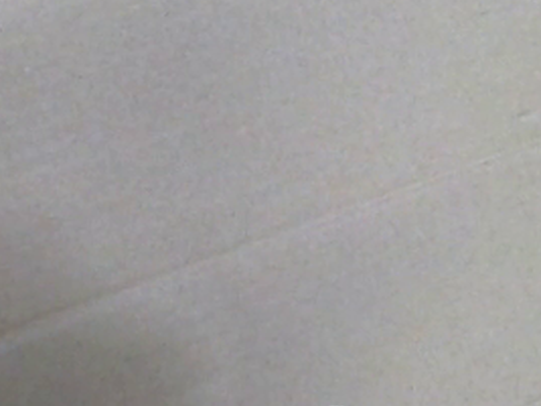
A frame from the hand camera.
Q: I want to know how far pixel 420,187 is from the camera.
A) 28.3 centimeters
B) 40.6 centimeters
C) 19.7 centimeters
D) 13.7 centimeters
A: C
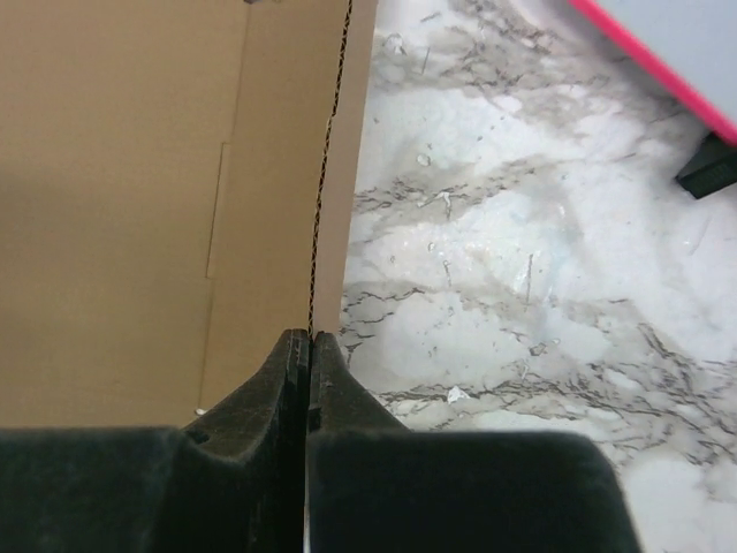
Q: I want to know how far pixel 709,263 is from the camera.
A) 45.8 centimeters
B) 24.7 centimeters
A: B
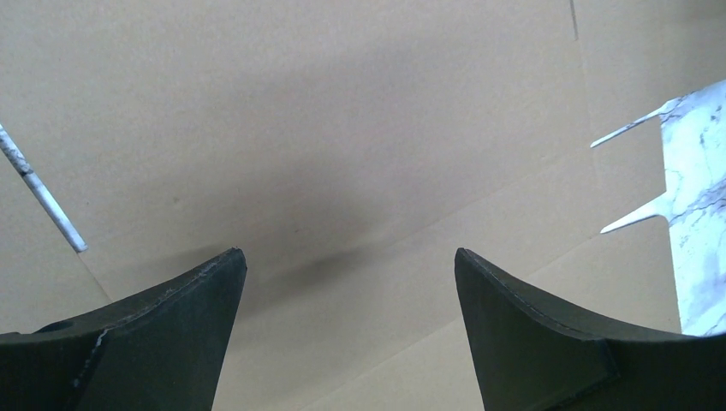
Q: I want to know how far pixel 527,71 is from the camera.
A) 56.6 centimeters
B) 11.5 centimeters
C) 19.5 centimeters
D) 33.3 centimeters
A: C
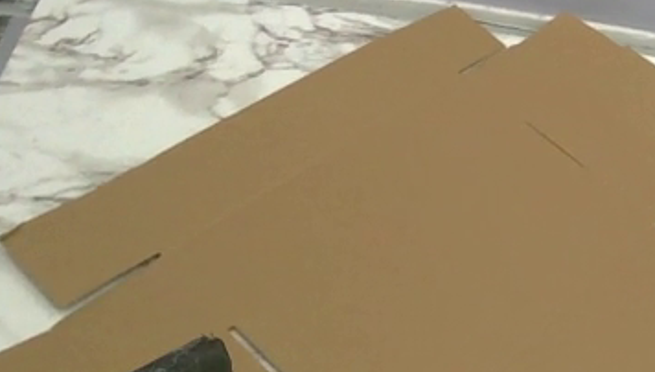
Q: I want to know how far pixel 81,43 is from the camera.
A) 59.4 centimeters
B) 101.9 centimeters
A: A
